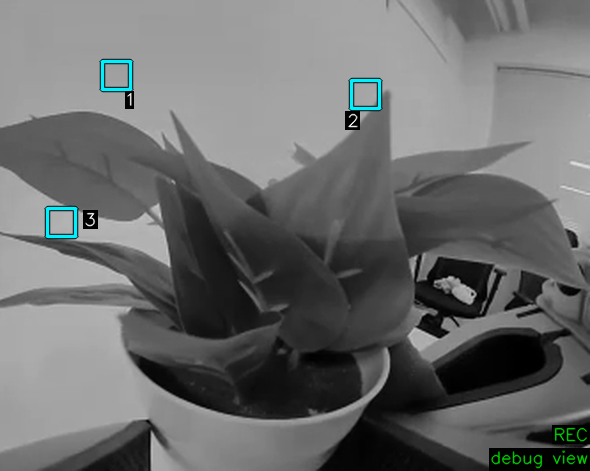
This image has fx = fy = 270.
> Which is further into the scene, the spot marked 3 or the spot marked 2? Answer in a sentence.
I think the spot marked 2.
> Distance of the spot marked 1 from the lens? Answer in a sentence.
It's roughly 55.4 centimeters from the lens.
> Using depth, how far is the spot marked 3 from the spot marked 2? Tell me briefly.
Just about 126.7 centimeters.
